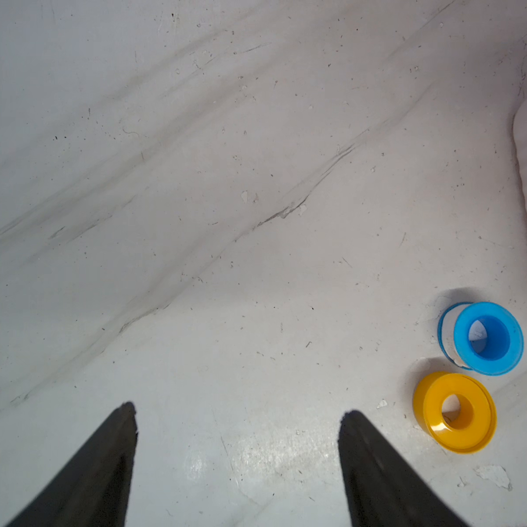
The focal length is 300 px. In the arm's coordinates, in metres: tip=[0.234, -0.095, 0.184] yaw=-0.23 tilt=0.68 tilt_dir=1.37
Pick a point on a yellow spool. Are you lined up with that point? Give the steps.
Yellow spool: pixel (456, 413)
Where the gripper would land if it went straight down: (253, 363)
Offset right in the image ~ 0.170 m
Offset up in the image ~ -0.036 m
Image right, in the arm's axes = (cos(yaw), sin(yaw)) = (cos(-0.23), sin(-0.23)) = (0.974, -0.228)
Image up, in the arm's axes = (-sin(yaw), cos(yaw)) = (0.228, 0.974)
Move = offset right * image right + offset up * image up = 0.170 * (0.974, -0.228) + (-0.036) * (0.228, 0.974) = (0.157, -0.074) m
Target = tip + move = (0.234, -0.095) + (0.157, -0.074) = (0.391, -0.169) m
Distance to move = sqrt(0.157**2 + (-0.074)**2) = 0.174 m
Lined up (within 0.02 m)? 0.174 >= 0.02, so no
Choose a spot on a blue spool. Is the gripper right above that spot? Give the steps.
Blue spool: pixel (488, 338)
Where the gripper would land if it went straight down: (253, 363)
Offset right in the image ~ 0.203 m
Offset up in the image ~ 0.020 m
Image right, in the arm's axes = (cos(yaw), sin(yaw)) = (cos(-0.23), sin(-0.23)) = (0.974, -0.228)
Image up, in the arm's axes = (-sin(yaw), cos(yaw)) = (0.228, 0.974)
Move = offset right * image right + offset up * image up = 0.203 * (0.974, -0.228) + 0.020 * (0.228, 0.974) = (0.202, -0.027) m
Target = tip + move = (0.234, -0.095) + (0.202, -0.027) = (0.436, -0.122) m
Distance to move = sqrt(0.202**2 + (-0.027)**2) = 0.204 m
Lined up (within 0.02 m)? 0.204 >= 0.02, so no
